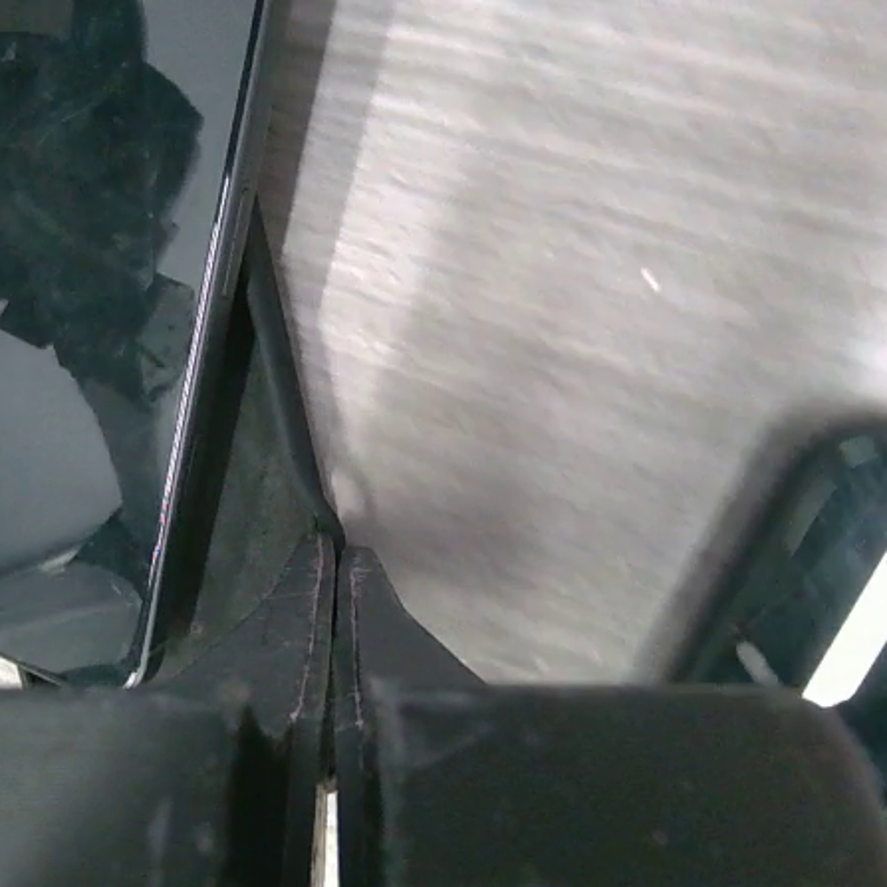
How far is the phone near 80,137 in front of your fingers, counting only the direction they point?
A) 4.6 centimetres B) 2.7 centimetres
A
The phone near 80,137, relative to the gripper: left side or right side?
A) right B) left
B
